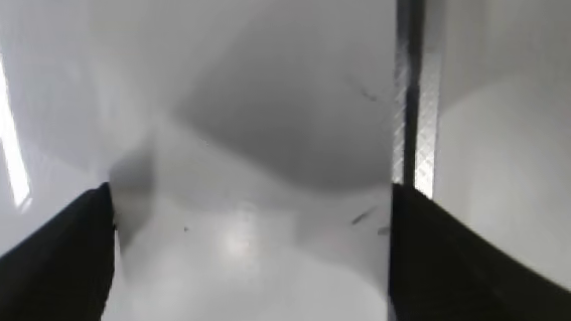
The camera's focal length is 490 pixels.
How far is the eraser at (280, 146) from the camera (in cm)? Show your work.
Actual size ≈ 6.4 cm
Edges: (109, 146), (392, 146)
Size in the image = 392 − 109 = 283 px
Distance = focal length × actual size / size in the image = 490 × 6.4 / 283 = 11.1 cm
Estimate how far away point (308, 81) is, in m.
0.108
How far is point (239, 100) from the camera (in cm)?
10.9
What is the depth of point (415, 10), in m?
0.131
